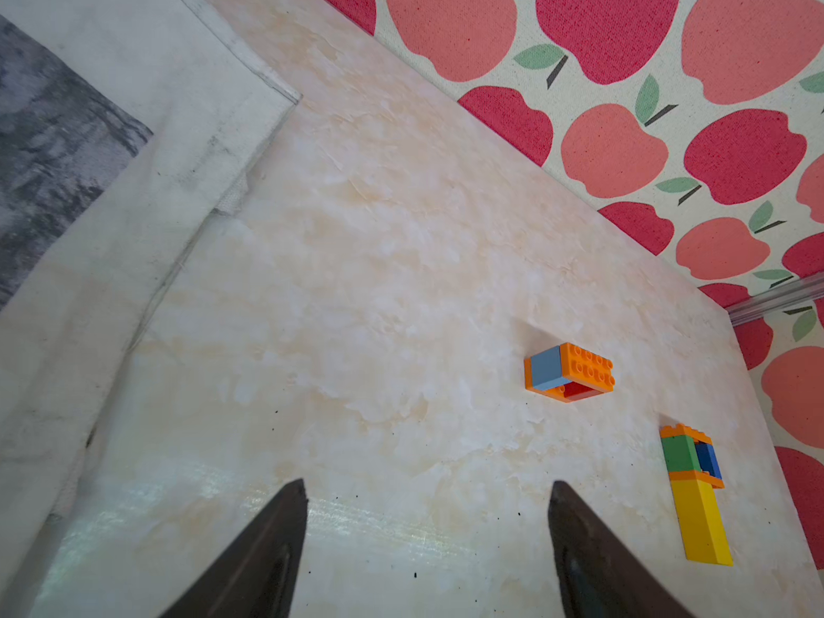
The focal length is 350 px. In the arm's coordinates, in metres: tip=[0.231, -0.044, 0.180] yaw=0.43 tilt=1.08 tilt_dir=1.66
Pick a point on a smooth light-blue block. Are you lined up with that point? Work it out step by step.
Smooth light-blue block: at (548, 378)
Going straight down, the gripper lands at: (285, 502)
Gap right in the image ≈ 0.225 m
Gap up in the image ≈ 0.102 m
Image right, in the arm's axes = (cos(yaw), sin(yaw)) = (cos(0.43), sin(0.43)) = (0.909, 0.417)
Image up, in the arm's axes = (-sin(yaw), cos(yaw)) = (-0.417, 0.909)
Move = gap right × image right + gap up × image up = 0.225 × (0.909, 0.417) + 0.102 × (-0.417, 0.909) = (0.162, 0.187) m
Goal = tip + move = (0.231, -0.044) + (0.162, 0.187) = (0.393, 0.143) m
Length of the move = √(0.162² + 0.187²) = 0.247 m
Lined up (within 0.02 m)? 0.247 ≥ 0.02, so no
